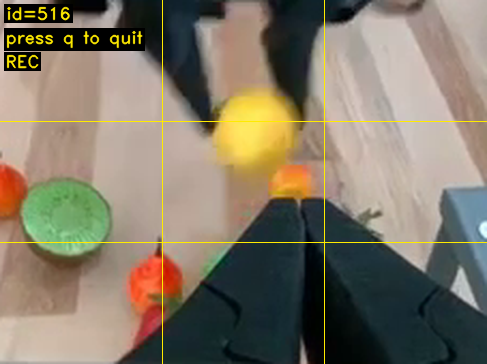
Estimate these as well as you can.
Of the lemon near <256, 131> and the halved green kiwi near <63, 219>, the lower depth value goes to the lemon.
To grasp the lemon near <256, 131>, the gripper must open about 4 cm.
